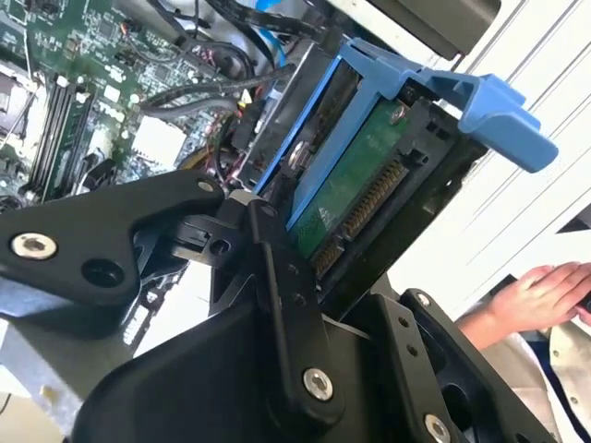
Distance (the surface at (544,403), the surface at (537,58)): 21.7 in
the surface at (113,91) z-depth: 14.3 in
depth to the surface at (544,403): 23.3 in
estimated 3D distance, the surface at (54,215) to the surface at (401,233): 3.2 in
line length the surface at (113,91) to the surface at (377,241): 14.1 in
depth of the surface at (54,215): 2.9 in
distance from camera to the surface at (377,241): 3.9 in
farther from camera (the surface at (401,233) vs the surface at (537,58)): the surface at (537,58)
